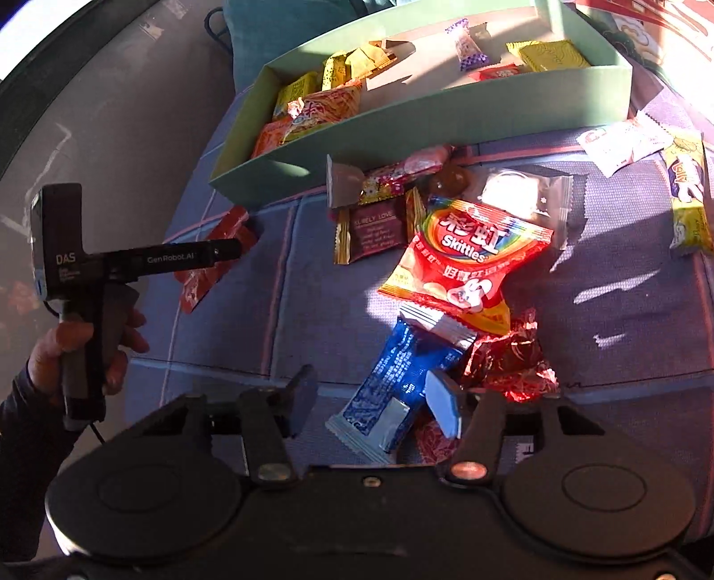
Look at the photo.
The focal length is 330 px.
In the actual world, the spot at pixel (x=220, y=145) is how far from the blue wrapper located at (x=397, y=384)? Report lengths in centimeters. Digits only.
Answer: 46.7
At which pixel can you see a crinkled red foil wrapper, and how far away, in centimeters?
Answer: (x=513, y=362), 15.3 cm
